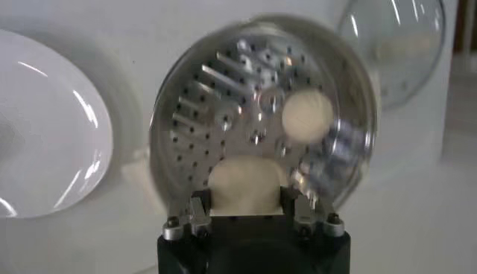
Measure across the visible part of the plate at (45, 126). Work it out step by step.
Real size ≈ 27.3 cm
Opposite edges: (56, 52), (56, 211)
Size in pixels = 211 − 52 = 159 px
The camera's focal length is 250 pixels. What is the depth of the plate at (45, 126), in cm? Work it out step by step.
Depth = focal length × real size / size in pixels = 250 × 27.3 / 159 = 42.9 cm
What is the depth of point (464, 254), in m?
0.510
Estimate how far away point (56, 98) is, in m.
0.404
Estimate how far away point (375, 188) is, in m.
0.673
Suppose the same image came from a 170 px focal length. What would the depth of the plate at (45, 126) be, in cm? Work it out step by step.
Depth = focal length × real size / size in pixels = 170 × 27.3 / 159 = 29.2 cm
